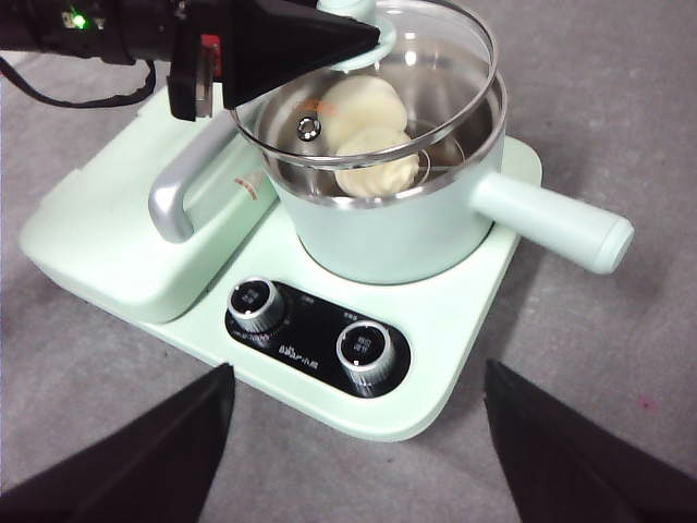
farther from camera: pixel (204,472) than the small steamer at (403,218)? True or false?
false
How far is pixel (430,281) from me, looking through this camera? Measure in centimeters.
~32.6 cm
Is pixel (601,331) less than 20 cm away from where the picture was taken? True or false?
false
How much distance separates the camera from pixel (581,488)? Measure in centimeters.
~7.7 cm
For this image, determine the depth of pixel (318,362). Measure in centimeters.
~30.6 cm
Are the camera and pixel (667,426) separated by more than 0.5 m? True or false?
false
